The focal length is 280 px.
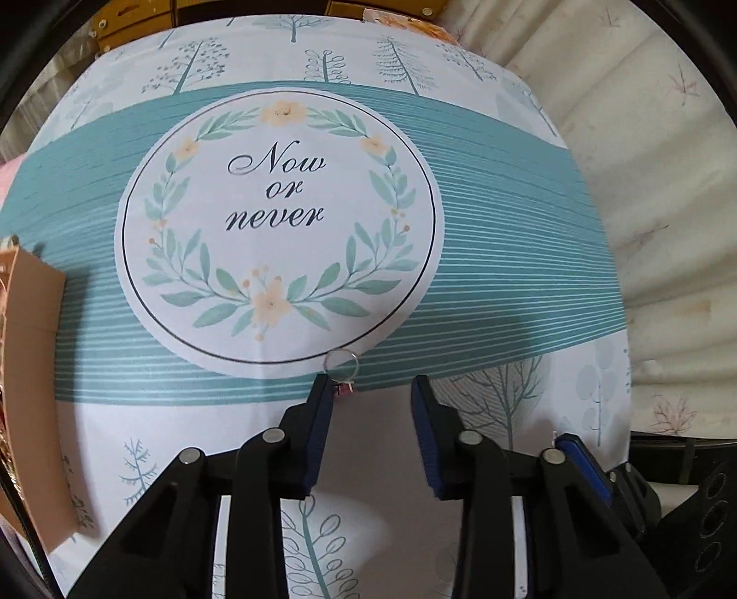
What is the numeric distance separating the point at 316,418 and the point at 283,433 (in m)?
0.013

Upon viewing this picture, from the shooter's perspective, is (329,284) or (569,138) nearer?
(329,284)

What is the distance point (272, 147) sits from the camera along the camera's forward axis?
0.147 meters

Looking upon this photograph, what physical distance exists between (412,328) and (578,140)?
0.432 metres

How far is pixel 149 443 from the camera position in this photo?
0.099 metres

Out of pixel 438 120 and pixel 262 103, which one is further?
pixel 438 120

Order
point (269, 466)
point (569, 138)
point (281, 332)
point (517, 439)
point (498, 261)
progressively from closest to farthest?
point (269, 466) < point (281, 332) < point (517, 439) < point (498, 261) < point (569, 138)

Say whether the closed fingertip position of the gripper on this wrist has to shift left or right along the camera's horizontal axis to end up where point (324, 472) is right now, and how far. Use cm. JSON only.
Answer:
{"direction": "left", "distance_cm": 2.0}

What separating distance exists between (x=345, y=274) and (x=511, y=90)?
367 millimetres

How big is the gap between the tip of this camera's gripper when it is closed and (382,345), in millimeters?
22

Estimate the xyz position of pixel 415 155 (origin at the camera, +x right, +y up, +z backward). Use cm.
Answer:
(3.4, 10.9, -17.4)

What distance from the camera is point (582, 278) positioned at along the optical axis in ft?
0.659

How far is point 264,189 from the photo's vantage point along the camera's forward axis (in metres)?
0.141

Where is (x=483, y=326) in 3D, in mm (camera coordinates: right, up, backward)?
(70, -8, -159)

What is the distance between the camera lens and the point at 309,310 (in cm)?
13.4

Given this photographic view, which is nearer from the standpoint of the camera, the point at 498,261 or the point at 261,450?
the point at 261,450

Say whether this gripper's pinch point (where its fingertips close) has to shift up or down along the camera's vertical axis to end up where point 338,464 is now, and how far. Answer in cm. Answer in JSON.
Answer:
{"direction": "down", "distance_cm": 3.9}

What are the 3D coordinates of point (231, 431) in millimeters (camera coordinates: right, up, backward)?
(-63, -55, -113)

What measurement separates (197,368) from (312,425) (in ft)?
0.235

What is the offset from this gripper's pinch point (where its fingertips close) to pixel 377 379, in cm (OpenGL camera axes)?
(0.6, 0.2, -0.6)

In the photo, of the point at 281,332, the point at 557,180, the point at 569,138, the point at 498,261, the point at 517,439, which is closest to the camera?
the point at 281,332

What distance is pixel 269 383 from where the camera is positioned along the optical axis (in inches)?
4.82

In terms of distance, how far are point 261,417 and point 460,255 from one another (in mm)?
142

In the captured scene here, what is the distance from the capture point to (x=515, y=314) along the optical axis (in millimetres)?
168

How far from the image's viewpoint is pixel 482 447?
0.071 meters

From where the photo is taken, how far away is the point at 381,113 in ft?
0.579

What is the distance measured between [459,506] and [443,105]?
12.23 inches
